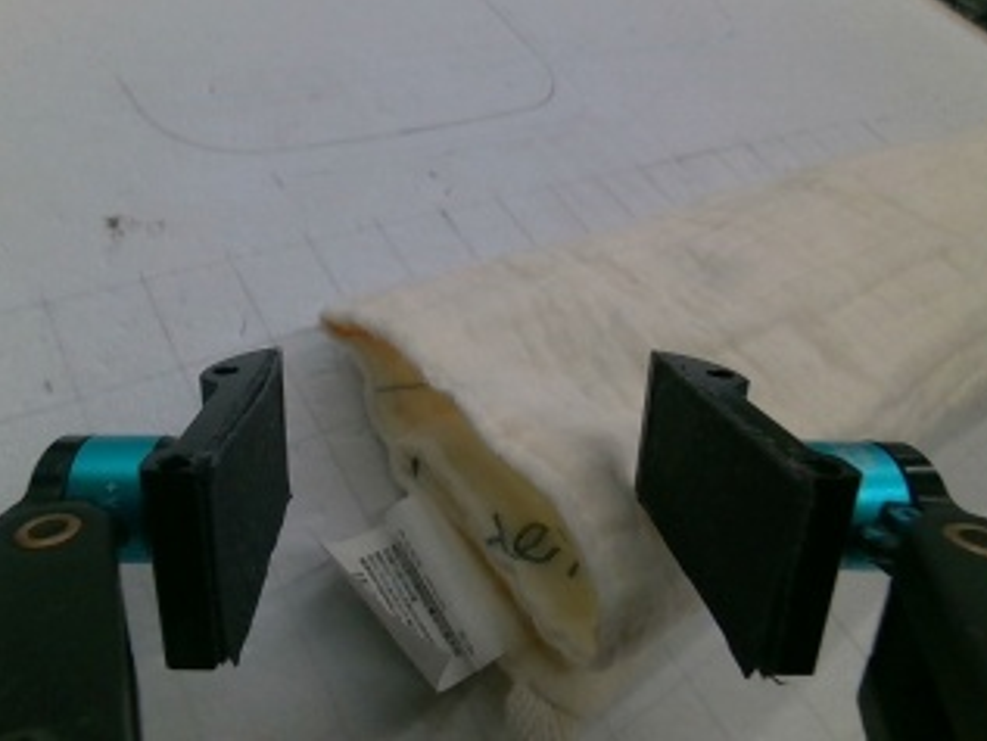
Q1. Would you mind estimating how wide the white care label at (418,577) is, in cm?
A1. Approximately 1.9 centimeters.

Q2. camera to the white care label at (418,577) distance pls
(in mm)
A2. Close to 113 millimeters.

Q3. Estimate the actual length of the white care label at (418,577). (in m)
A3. around 0.027 meters

